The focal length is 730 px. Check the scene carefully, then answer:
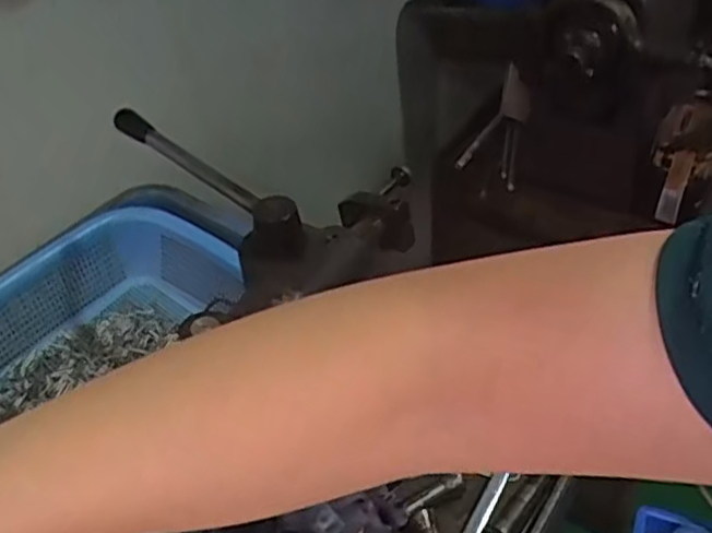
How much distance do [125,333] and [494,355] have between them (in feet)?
1.980

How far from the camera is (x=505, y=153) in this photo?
0.999 metres

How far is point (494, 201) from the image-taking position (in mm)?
902

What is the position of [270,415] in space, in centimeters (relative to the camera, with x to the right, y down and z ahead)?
(-2.6, 4.6, 22.4)

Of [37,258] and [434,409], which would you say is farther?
[37,258]

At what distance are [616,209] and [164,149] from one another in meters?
0.553

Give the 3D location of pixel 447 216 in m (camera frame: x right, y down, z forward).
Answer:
(0.131, -0.071, 1.047)

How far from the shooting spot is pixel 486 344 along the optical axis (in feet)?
0.692

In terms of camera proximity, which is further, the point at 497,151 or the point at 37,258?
the point at 497,151

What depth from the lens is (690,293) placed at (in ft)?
0.591

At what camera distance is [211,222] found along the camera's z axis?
0.742 m

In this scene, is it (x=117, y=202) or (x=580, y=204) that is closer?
(x=117, y=202)

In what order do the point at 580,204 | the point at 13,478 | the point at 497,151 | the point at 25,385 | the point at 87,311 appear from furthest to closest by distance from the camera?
the point at 497,151, the point at 580,204, the point at 87,311, the point at 25,385, the point at 13,478

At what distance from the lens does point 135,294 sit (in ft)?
2.580

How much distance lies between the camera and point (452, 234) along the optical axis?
1075 mm

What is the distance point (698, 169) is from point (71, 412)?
744 mm

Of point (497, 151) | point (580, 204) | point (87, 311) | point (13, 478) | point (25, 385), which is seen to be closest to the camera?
point (13, 478)

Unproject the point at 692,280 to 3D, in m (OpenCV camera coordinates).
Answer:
(0.083, 0.003, 0.180)

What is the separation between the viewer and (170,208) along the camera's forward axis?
77.2cm

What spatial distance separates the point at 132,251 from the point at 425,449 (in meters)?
0.587

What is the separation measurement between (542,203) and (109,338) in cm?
52.6

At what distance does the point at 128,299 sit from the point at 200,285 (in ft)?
0.276

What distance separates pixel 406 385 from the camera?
220mm
